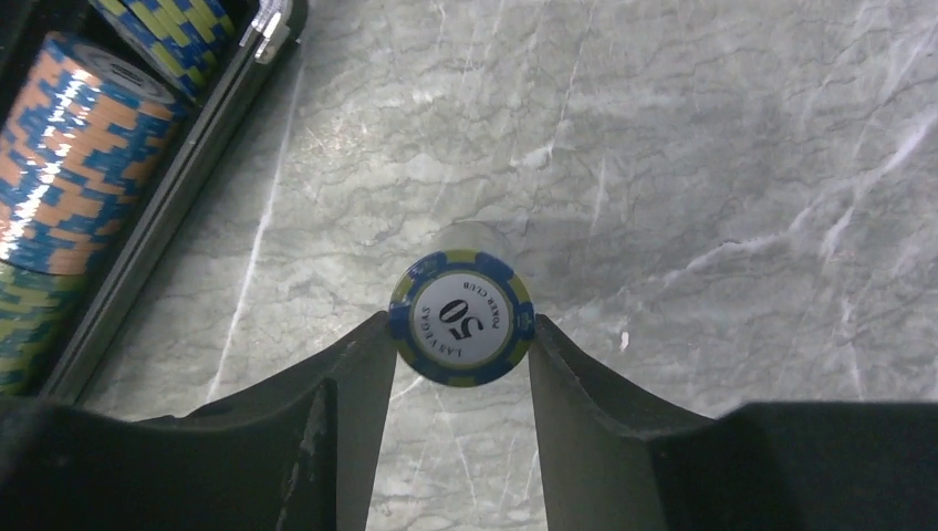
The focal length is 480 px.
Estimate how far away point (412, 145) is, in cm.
18.4
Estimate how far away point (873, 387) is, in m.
0.203
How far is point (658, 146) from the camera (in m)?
0.183
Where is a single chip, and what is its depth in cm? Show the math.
Position in the image: (462, 318)
Edge pixels: (437, 251), (484, 382)
Span in pixels = sqrt((484 - 437)^2 + (382 - 251)^2) = 139 px
Actual span ≈ 3.9 cm
Depth = focal length * actual span / span in pixels = 480 * 3.9 / 139 = 13.5 cm
